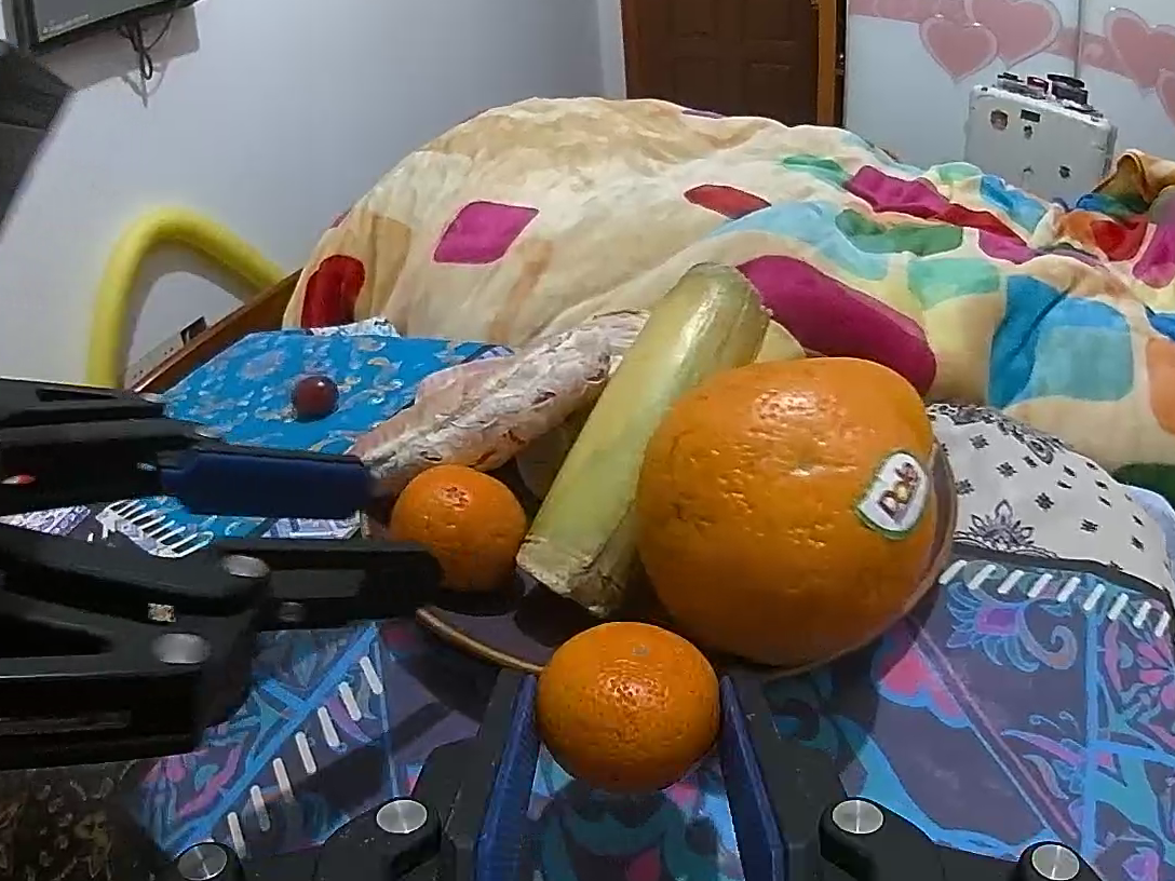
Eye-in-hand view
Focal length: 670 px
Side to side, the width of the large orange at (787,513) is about 61 mm.
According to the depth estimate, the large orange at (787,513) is 120 mm from the camera.
